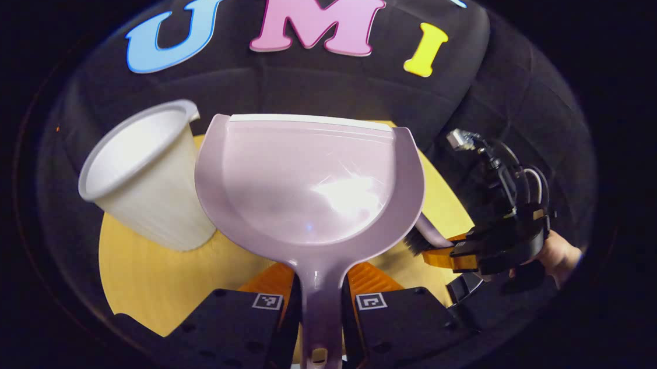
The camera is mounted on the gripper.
### i need the depth for point column 378, row 234
Answer in mm.
Approximately 145 millimetres

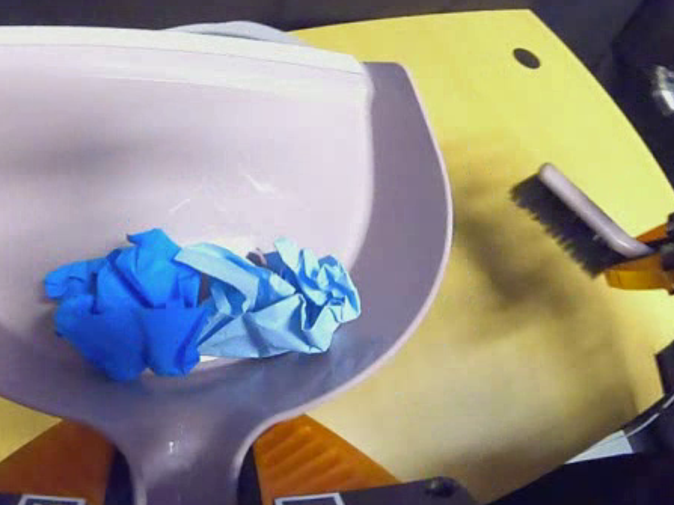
### i need the depth for point column 166, row 97
Answer in mm.
Approximately 156 millimetres

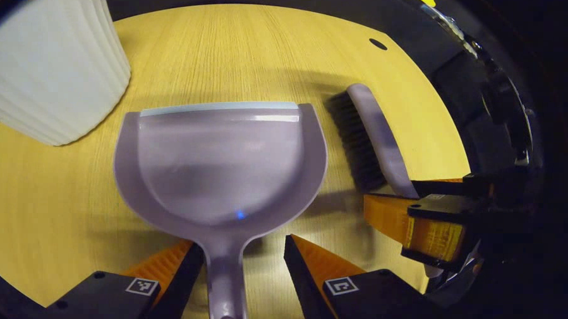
### i need the depth for point column 115, row 292
Answer in mm.
Approximately 46 millimetres

